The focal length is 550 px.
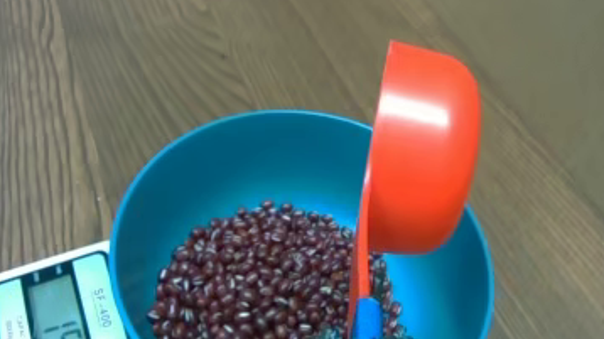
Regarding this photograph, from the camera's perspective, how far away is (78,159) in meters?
0.385

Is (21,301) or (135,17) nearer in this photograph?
(21,301)

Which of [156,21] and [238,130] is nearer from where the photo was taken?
[238,130]

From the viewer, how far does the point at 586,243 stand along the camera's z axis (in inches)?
16.51

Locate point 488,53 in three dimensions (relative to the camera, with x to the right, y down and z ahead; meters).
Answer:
(0.193, -0.121, 0.546)

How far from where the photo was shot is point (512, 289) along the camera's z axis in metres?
0.375

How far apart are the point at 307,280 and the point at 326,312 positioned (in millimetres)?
19

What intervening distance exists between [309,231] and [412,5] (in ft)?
1.304

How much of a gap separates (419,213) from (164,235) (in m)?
0.170

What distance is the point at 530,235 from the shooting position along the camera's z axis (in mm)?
413

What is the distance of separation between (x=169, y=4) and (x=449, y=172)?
0.444 m

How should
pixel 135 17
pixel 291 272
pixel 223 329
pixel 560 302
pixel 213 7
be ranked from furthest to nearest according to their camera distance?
pixel 213 7
pixel 135 17
pixel 560 302
pixel 291 272
pixel 223 329

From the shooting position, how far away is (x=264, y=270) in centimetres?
28.0

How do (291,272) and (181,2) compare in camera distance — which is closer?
(291,272)

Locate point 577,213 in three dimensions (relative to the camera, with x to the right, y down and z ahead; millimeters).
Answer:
(236, 38, 441)

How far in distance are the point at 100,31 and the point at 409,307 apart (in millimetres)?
343

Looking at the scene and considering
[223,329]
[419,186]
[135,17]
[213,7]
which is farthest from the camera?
[213,7]

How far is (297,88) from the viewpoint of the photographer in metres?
0.478

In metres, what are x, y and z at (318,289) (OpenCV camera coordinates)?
(0.009, 0.061, 0.281)

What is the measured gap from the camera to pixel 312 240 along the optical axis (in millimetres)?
305

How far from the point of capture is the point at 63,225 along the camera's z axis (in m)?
0.350

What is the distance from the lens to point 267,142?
304 mm

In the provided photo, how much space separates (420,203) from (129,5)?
43.9 cm
